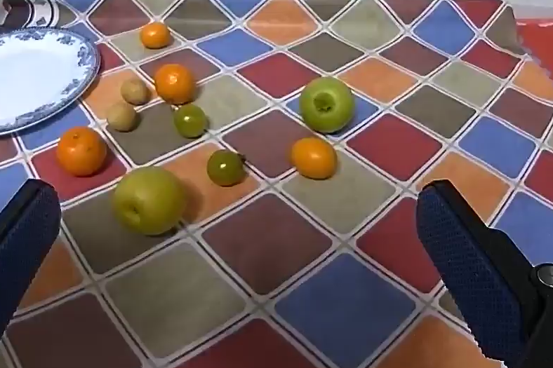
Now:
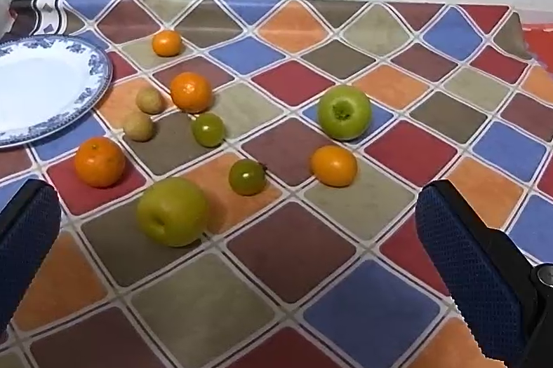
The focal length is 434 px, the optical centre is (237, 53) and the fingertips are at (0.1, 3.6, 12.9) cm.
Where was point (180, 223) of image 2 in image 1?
[155, 212]
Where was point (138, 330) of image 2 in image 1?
[111, 316]
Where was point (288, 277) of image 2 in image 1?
[261, 269]
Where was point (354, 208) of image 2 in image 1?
[333, 201]
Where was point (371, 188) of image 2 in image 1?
[351, 181]
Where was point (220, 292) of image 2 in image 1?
[193, 281]
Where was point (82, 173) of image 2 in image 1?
[64, 162]
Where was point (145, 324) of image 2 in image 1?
[118, 310]
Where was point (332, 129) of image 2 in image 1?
[313, 121]
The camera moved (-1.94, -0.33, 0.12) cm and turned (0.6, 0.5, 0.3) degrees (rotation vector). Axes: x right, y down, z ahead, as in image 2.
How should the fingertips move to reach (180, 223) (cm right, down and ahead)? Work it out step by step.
Same point in image 1: (155, 212)
Lens distortion: too large to triangulate
Depth by eye ≈ 26.4 cm
Right of the camera ≈ -3.7 cm
Down from the camera ≈ 11.1 cm
From the fingertips = (right, down, depth) - fingertips = (-3.7, 11.1, 26.4) - (0.1, 3.6, 12.9) = (-3.8, 7.5, 13.5) cm
Between the fingers? no
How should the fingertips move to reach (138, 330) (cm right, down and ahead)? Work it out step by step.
Same point in image 1: (111, 316)
Lens distortion: too large to triangulate
Depth by eye ≈ 22.3 cm
Right of the camera ≈ -6.1 cm
Down from the camera ≈ 17.1 cm
From the fingertips = (right, down, depth) - fingertips = (-6.1, 17.1, 22.3) - (0.1, 3.6, 12.9) = (-6.2, 13.5, 9.4) cm
Between the fingers? no
